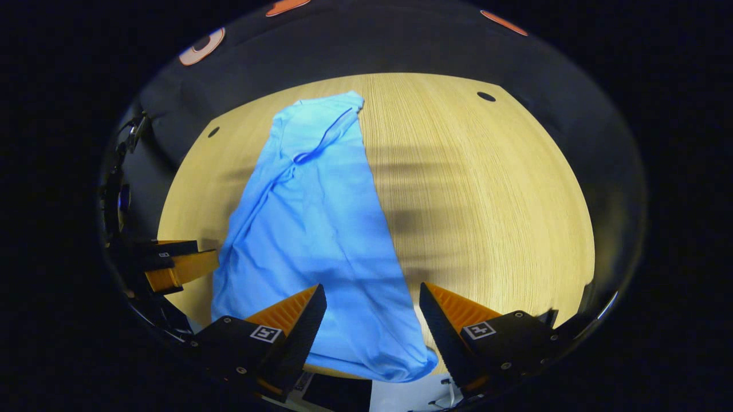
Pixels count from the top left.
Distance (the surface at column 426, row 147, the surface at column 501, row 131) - 20 cm.
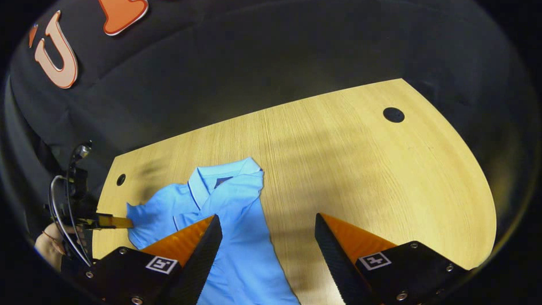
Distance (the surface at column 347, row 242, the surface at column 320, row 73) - 41 cm.
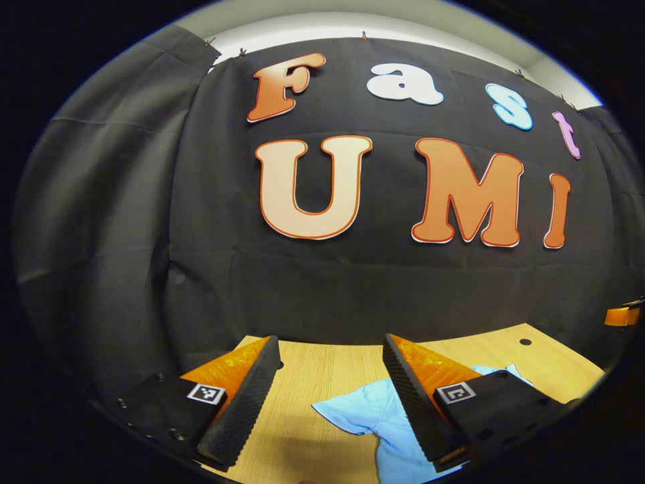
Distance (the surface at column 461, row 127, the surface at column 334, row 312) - 73 cm.
